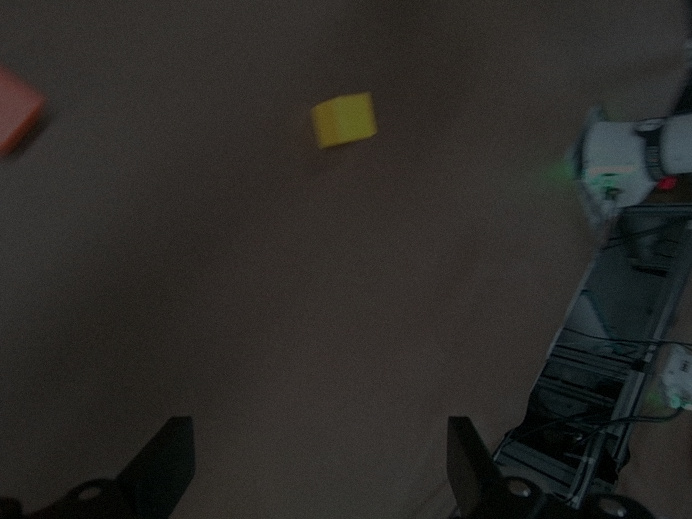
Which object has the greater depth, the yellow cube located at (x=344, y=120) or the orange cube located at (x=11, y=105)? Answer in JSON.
{"answer": "yellow cube"}
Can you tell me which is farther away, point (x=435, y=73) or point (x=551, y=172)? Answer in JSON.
{"answer": "point (x=551, y=172)"}
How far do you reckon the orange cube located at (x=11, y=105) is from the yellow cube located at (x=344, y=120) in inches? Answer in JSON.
{"answer_in": 12.4}
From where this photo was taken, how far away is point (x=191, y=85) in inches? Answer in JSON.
{"answer_in": 17.5}
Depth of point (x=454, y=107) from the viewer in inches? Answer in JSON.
{"answer_in": 26.7}
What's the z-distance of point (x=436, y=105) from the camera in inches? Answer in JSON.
{"answer_in": 25.8}
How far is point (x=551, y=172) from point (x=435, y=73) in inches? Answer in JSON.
{"answer_in": 14.4}
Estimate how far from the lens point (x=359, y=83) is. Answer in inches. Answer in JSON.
{"answer_in": 22.4}
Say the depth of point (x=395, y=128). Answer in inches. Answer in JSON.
{"answer_in": 23.9}
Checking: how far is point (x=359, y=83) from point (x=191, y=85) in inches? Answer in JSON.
{"answer_in": 8.8}
